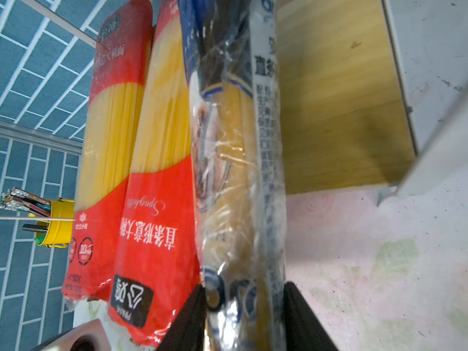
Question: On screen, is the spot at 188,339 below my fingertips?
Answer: Yes.

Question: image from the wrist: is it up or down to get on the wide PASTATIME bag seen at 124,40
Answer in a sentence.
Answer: To aim directly at the wide PASTATIME bag seen at 124,40, the end effector must shift, in its own camera frame, up.

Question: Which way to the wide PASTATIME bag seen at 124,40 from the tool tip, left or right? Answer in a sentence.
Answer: With the gripper as reference, the wide PASTATIME bag seen at 124,40 sits to the left.

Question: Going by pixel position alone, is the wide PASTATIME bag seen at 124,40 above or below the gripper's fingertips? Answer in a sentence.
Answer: The wide PASTATIME bag seen at 124,40 appears above the gripper's fingertips in the photo.

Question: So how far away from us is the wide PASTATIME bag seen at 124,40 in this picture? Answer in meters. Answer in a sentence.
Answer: Measured from the camera, the wide PASTATIME bag seen at 124,40 is 0.211m away.

